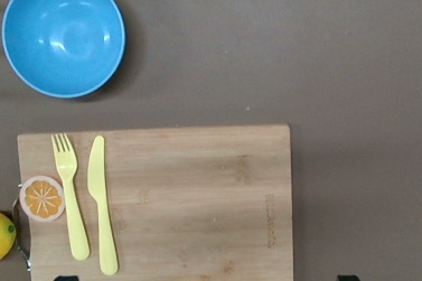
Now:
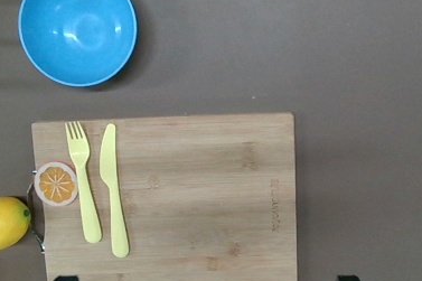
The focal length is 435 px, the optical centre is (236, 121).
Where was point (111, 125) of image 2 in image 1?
[99, 138]
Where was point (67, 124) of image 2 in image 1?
[54, 137]
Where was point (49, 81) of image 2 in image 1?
[36, 91]
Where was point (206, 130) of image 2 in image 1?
[198, 143]
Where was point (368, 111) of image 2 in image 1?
[368, 123]
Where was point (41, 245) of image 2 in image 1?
[27, 262]
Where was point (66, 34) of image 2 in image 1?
[53, 42]
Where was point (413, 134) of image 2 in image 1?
[415, 147]
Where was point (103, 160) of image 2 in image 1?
[91, 174]
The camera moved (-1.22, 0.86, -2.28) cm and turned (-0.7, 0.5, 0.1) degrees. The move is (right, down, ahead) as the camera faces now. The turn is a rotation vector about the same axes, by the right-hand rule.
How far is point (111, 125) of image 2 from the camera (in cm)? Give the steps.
Match in image 1: (99, 138)
Lens distortion: small
Corrected for the turn = (99, 138) rotated by (0.7, -0.5, -0.1) degrees = (95, 133)
Disparity in x = 95 − 111 = -16 px
Pixels from centre = 95 − 236 = -141 px
Depth = (focal length × move right − pixels from centre × move ahead) / disparity = (435 × (-1.22) − (-141) × (-2.28)) / (-16) = (-530.7 − 321.48) / (-16) = -852.18 / (-16) = 53.3 cm
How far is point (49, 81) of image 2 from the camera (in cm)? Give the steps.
Match in image 1: (36, 91)
Lens distortion: small
Corrected for the turn = (36, 91) rotated by (0.7, -0.5, -0.1) degrees = (31, 86)
Disparity in x = 31 − 49 = -18 px
Pixels from centre = 31 − 236 = -205 px
Depth = (focal length × move right − pixels from centre × move ahead) / disparity = (435 × (-1.22) − (-205) × (-2.28)) / (-18) = (-530.7 − 467.4) / (-18) = -998.1 / (-18) = 55.5 cm
